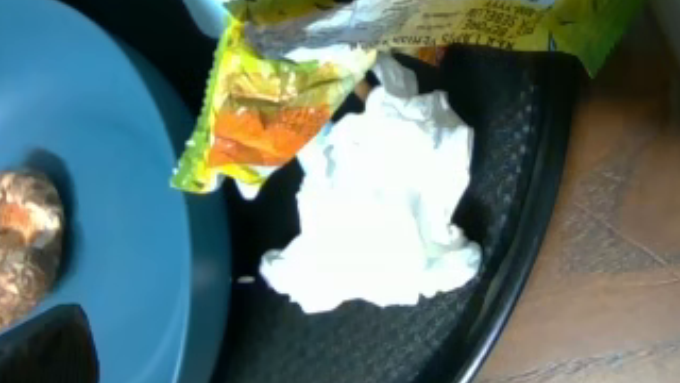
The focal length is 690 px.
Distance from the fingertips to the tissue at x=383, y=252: 0.12m.
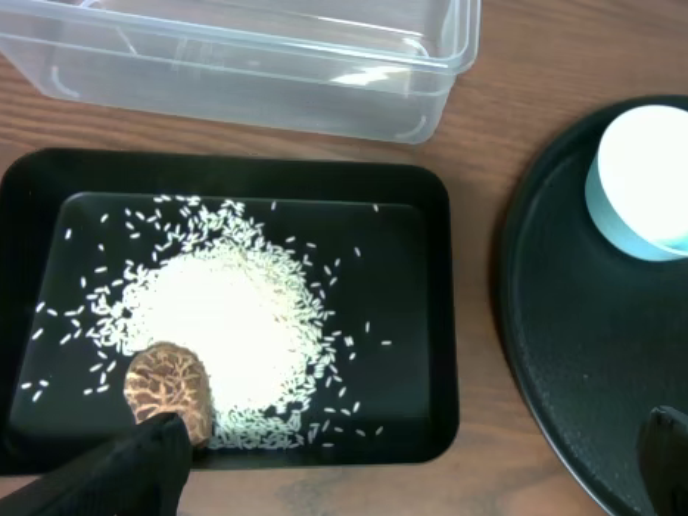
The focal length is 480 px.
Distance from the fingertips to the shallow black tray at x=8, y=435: 0.30m.
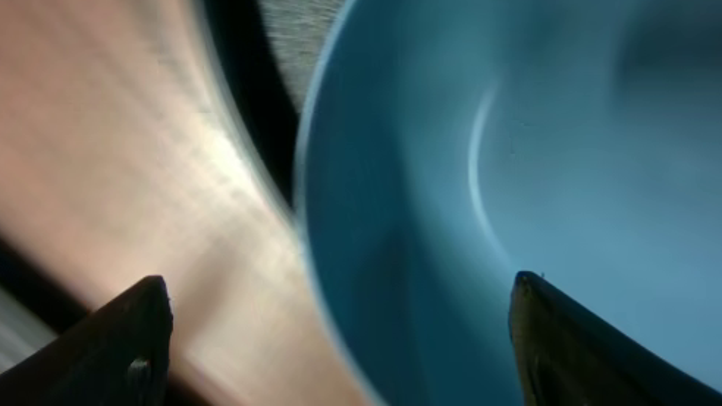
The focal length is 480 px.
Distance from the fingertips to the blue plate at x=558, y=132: 0.09m.
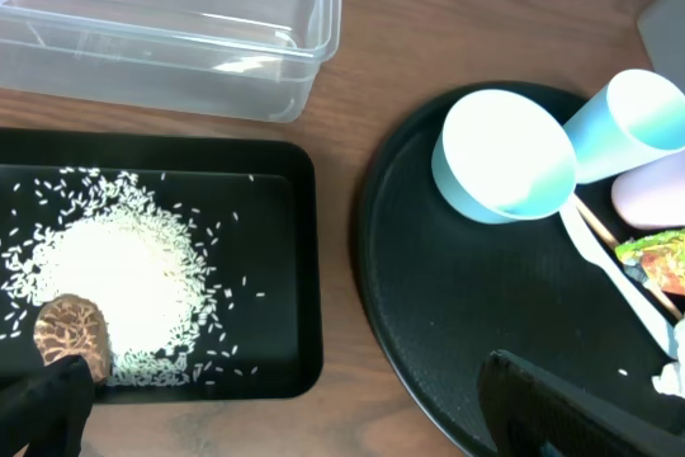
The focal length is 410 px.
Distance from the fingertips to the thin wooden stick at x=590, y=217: 0.40m.
